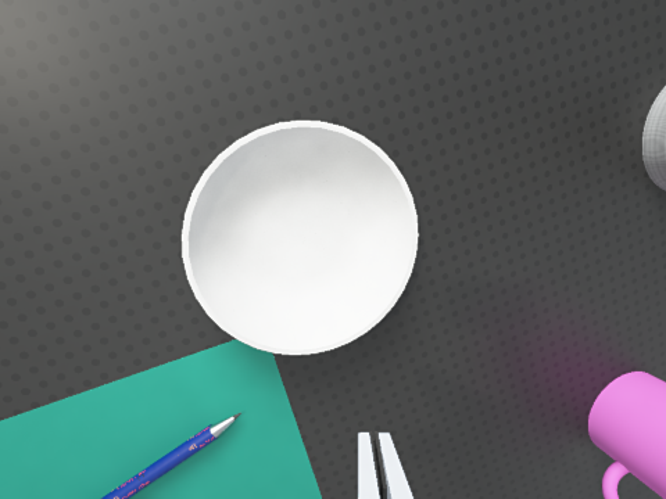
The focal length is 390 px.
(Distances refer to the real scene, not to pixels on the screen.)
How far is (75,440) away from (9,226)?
133mm

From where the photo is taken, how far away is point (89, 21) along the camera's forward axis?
0.186 meters

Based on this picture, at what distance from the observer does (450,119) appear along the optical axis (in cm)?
24.5

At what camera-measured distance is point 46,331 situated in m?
0.213

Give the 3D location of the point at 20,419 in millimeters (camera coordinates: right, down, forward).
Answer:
(-182, 99, 219)

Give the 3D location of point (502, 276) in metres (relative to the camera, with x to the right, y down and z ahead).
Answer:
(0.122, 0.019, 0.282)

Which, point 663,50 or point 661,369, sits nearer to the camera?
point 663,50

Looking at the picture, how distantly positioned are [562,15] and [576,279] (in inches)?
7.17

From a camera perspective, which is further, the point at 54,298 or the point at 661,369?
the point at 661,369

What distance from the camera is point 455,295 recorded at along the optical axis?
276mm

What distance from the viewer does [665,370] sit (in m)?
0.348

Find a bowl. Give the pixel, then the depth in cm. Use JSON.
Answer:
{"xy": [300, 237], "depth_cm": 23.3}

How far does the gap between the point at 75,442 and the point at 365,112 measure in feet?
0.872

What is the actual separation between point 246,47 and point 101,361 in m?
0.197

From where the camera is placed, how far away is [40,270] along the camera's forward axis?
0.205m

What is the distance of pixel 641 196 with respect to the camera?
297 millimetres

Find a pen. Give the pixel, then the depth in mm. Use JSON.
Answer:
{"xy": [171, 460], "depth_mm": 239}

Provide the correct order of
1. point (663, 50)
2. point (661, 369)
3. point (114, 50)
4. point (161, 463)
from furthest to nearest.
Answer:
point (661, 369) → point (663, 50) → point (161, 463) → point (114, 50)

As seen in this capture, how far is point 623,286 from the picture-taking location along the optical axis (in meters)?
0.313
